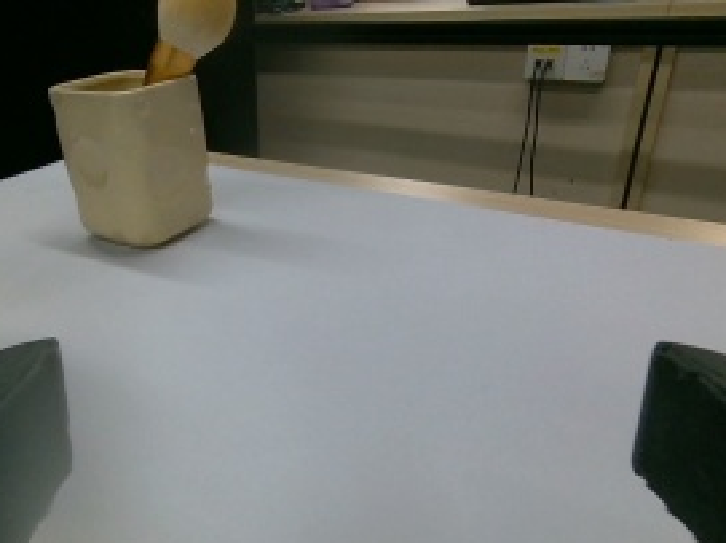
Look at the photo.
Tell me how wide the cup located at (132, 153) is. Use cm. 9.7 centimetres
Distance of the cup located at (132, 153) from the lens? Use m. 0.376 metres
